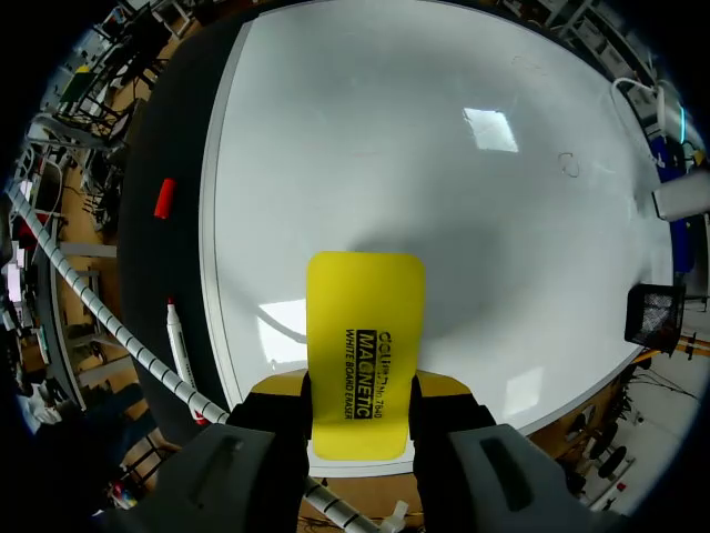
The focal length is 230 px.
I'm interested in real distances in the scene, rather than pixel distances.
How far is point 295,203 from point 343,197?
0.112 feet

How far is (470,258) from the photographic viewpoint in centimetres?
15.4

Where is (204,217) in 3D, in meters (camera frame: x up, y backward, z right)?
(0.045, -0.158, -0.129)

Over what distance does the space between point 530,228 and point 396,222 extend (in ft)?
0.38

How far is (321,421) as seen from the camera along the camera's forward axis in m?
0.09

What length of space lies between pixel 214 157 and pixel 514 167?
25.8cm

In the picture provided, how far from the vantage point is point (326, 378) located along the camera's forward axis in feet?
0.29

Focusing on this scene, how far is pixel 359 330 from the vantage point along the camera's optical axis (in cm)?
8.7

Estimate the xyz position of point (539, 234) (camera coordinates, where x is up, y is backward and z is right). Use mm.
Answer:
(31, -153, 150)

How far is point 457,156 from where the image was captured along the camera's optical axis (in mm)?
153

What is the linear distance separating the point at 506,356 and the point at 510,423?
3.16 inches

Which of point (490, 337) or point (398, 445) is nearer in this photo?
point (398, 445)

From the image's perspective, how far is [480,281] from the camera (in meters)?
0.15

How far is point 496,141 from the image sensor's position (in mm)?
153

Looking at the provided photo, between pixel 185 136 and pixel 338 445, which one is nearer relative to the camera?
pixel 338 445

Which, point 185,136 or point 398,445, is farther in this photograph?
point 185,136

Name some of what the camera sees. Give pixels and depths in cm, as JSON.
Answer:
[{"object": "eraser", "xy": [366, 334], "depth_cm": 8.7}]

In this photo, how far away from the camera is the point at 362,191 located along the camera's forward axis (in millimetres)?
155
